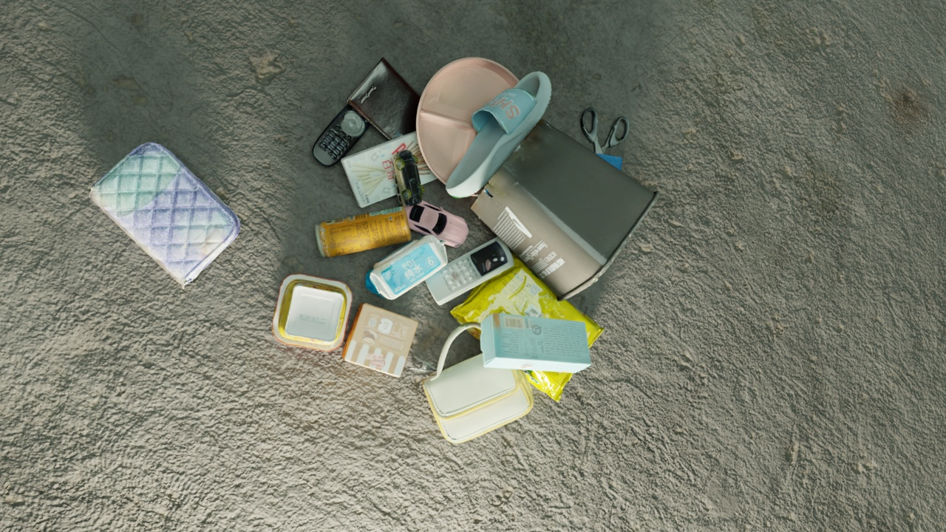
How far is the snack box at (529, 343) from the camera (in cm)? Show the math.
Opposite edges: (480, 339), (588, 346)
True size ≈ 17.3 cm
Size in pixels = √((588 − 480)² + (346 − 339)²) = 108 px
Focal length ≈ 680 px
Distance = focal length × true size / size in pixels = 680 × 17.3 / 108 = 108.9 cm
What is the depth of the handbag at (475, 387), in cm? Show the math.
Opposite edges: (452, 331), (497, 428)
True size ≈ 17.5 cm
Size in pixels = √((497 − 452)² + (428 − 331)²) = 107 px
Distance = focal length × true size / size in pixels = 680 × 17.5 / 107 = 111.2 cm
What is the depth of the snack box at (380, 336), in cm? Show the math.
Opposite edges: (348, 334), (408, 355)
True size ≈ 10.3 cm
Size in pixels = √((408 − 348)² + (355 − 334)²) = 64 px
Distance = focal length × true size / size in pixels = 680 × 10.3 / 64 = 109.4 cm
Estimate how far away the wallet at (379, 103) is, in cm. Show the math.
Opposite edges: (362, 80), (415, 129)
True size ≈ 11.9 cm
Size in pixels = √((415 − 362)² + (129 − 80)²) = 72 px
Distance = focal length × true size / size in pixels = 680 × 11.9 / 72 = 112.4 cm
